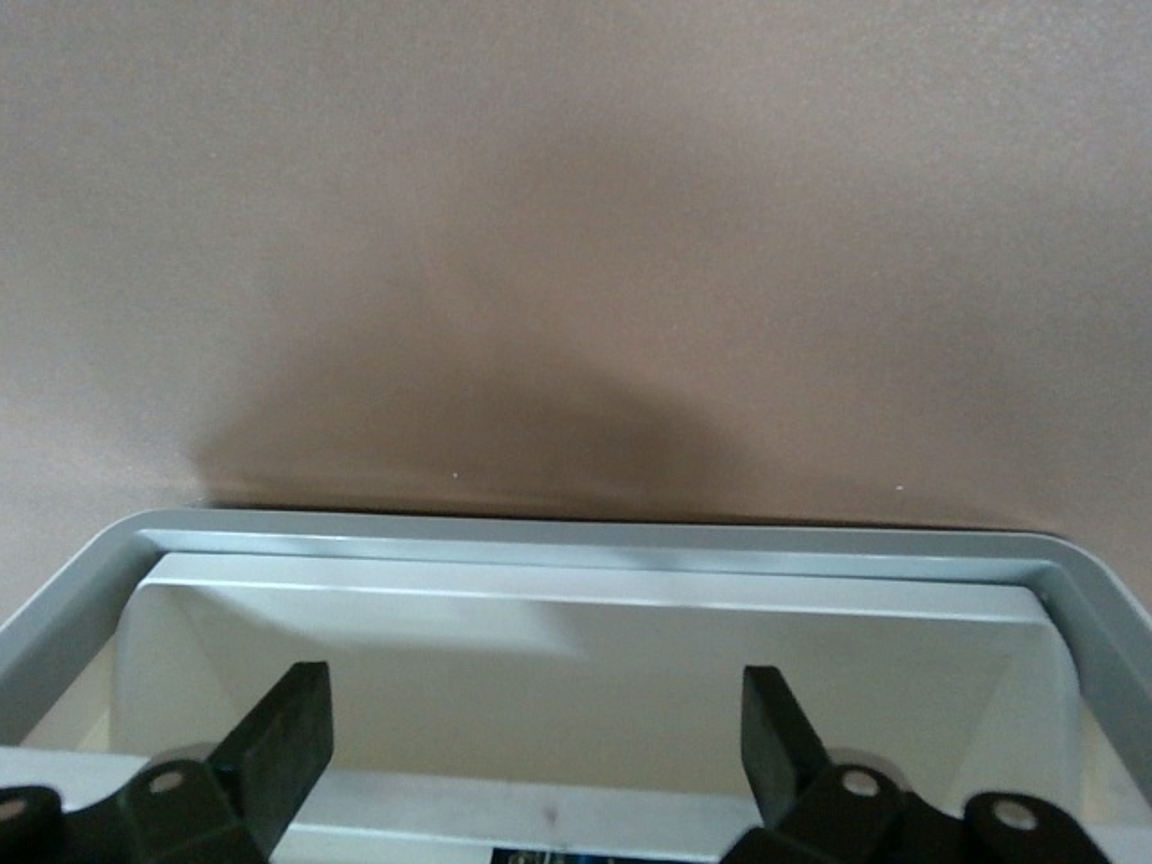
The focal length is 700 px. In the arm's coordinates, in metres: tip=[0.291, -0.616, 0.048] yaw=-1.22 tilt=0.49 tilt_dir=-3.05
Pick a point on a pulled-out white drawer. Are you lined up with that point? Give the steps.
Pulled-out white drawer: at (594, 540)
Where the gripper would land: (556, 616)
Error right in the picture ≈ 0.008 m
Error up in the picture ≈ 0.014 m
Picture right, in the arm's axes = (cos(yaw), sin(yaw)) = (cos(-1.22), sin(-1.22)) = (0.344, -0.939)
Picture up, in the arm's axes = (-sin(yaw), cos(yaw)) = (0.939, 0.344)
Move = error right · picture right + error up · picture up = 0.008 · (0.344, -0.939) + 0.014 · (0.939, 0.344) = (0.016, -0.003) m
Target = tip + move = (0.291, -0.616) + (0.016, -0.003) = (0.307, -0.619) m
Length of the move = √(0.016² + (-0.003)²) = 0.016 m
Lined up (within 0.02 m)? 0.016 < 0.02, so yes
